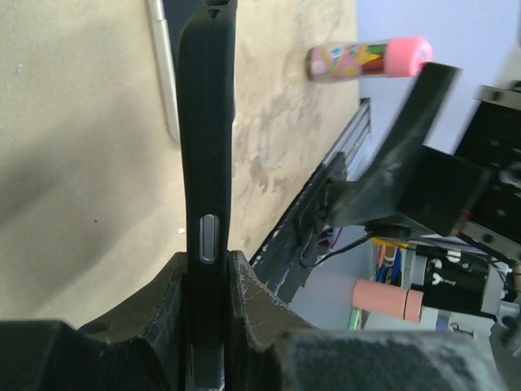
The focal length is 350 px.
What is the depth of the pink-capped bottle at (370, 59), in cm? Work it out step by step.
Physical span: about 13.9 cm
Opposite edges: (306, 64), (432, 55)
Span in pixels = sqrt((432 - 306)^2 + (64 - 55)^2) = 126 px
Distance from the camera = focal length * physical span / span in pixels = 350 * 13.9 / 126 = 38.6 cm
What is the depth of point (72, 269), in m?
0.20
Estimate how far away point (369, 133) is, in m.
0.73
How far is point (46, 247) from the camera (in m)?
0.18
